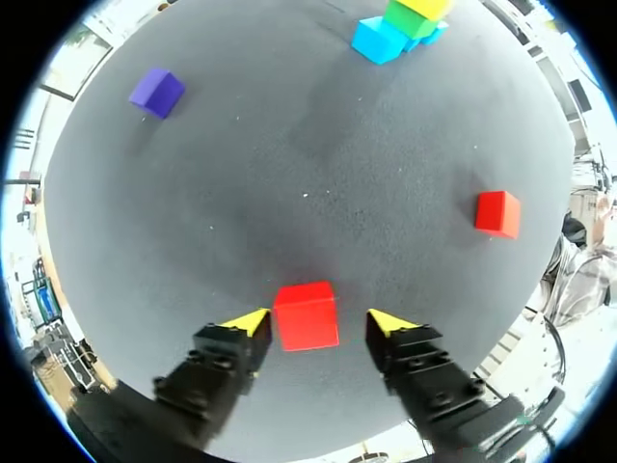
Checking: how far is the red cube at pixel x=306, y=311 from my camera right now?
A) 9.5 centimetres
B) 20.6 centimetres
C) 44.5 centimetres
A
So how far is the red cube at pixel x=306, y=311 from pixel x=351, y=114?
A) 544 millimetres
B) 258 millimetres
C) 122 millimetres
C
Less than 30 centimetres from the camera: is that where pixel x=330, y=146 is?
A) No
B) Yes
B
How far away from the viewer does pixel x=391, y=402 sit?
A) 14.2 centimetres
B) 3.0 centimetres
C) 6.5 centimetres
A
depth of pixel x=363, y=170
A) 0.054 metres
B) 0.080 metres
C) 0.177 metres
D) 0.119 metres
D
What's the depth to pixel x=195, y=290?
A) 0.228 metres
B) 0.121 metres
B
